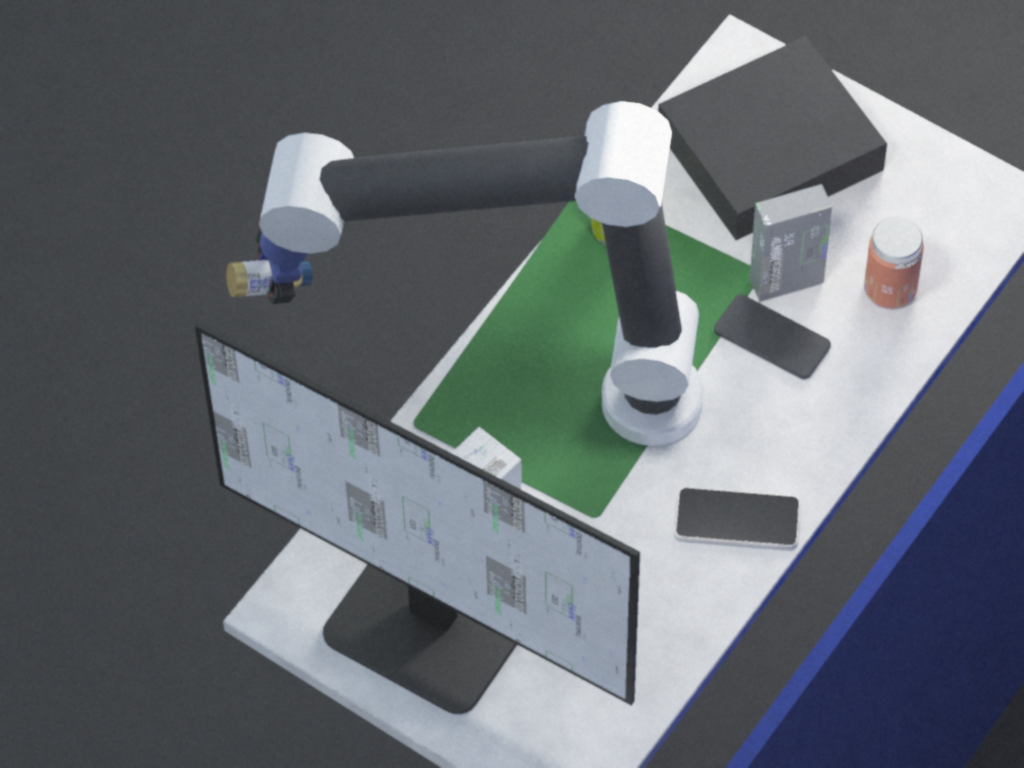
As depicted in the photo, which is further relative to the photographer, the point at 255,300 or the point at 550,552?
the point at 255,300

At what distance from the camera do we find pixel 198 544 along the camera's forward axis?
5516mm

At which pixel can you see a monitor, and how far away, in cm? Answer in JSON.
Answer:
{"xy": [422, 539], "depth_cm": 428.9}

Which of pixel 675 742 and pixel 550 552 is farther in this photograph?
pixel 675 742

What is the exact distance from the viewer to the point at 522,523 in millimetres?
4109

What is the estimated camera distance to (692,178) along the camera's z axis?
4.848 m

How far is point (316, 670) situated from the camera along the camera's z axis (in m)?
4.468

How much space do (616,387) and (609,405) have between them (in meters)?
0.029

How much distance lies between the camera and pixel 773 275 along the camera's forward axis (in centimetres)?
470.2

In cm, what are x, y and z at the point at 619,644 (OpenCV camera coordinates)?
(12.6, 30.4, 421.3)

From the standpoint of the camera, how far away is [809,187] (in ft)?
15.710

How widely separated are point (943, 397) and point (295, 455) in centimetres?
163.1

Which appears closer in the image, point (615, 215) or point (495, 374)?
point (615, 215)

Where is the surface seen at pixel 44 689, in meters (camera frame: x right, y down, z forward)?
(-0.698, 0.456, 5.388)

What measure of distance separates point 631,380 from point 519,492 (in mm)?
499

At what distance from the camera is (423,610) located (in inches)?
176.06

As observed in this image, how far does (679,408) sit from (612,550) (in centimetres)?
61.3

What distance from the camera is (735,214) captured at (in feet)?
15.598
